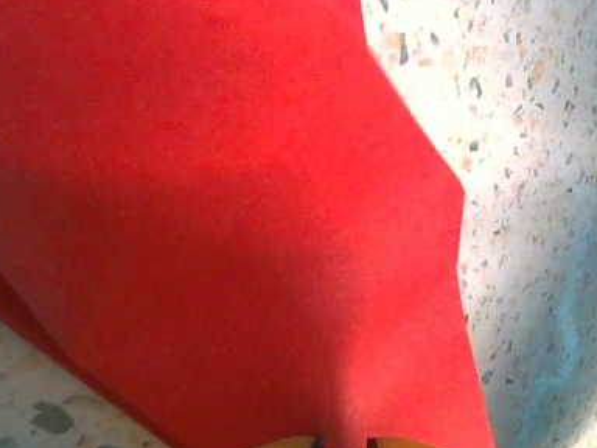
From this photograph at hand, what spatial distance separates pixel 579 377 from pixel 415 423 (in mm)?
93

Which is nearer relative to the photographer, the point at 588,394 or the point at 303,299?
the point at 303,299

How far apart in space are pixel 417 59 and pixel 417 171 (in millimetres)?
18

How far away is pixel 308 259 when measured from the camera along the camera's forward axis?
82 millimetres

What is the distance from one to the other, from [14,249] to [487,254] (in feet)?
0.299

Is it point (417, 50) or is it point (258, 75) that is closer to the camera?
point (258, 75)

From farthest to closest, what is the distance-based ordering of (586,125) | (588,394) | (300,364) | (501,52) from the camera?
(588,394)
(586,125)
(501,52)
(300,364)

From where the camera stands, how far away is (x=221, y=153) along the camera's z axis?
0.070m

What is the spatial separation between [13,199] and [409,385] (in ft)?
0.234

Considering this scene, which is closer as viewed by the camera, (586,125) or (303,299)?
(303,299)

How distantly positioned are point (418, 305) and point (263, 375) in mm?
32

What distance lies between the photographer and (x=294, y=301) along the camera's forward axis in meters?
0.082

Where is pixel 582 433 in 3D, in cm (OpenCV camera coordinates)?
(9.2, 6.8, 18.7)

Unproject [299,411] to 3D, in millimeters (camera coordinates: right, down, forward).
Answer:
(0, 27, 88)

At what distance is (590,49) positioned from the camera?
0.135 m

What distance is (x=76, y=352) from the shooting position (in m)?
0.066

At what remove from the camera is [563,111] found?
0.133m

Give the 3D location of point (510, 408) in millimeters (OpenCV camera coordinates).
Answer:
(53, 46, 145)

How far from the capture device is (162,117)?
65mm

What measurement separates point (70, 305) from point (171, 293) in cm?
1.1

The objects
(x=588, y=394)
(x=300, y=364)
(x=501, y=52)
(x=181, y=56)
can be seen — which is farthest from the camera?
(x=588, y=394)

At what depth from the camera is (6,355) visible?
62mm

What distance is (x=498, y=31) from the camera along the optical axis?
10.9 centimetres
